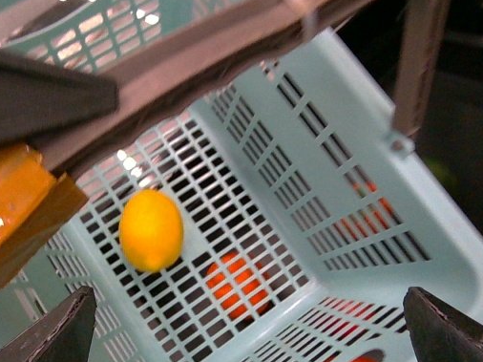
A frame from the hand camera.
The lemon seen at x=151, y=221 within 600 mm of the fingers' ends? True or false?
true
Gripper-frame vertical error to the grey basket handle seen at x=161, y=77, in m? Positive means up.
+0.047
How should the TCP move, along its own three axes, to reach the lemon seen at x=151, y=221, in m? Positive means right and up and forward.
(-0.072, -0.121, +0.244)
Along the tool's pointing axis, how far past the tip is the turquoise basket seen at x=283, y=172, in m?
0.264
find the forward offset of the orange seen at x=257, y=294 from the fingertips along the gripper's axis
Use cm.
24.3
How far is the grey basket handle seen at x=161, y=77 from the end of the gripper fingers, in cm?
7.5
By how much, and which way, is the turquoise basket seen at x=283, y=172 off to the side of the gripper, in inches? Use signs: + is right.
+2.2
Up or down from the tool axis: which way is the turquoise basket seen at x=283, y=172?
down
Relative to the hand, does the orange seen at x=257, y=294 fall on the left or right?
right
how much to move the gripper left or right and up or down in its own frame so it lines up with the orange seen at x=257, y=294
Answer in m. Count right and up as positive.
(+0.037, -0.215)
